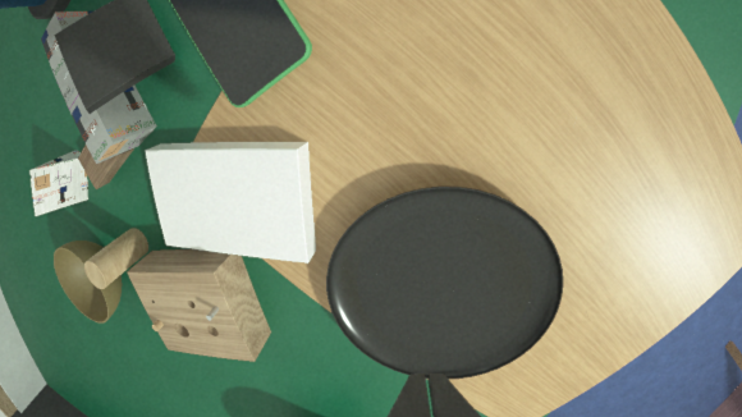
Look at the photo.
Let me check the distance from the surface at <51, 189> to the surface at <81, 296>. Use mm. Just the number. 150
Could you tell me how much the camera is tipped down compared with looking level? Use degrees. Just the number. 64
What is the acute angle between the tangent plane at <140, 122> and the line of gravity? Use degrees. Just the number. 0
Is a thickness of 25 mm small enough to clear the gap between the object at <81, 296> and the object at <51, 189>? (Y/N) Y.
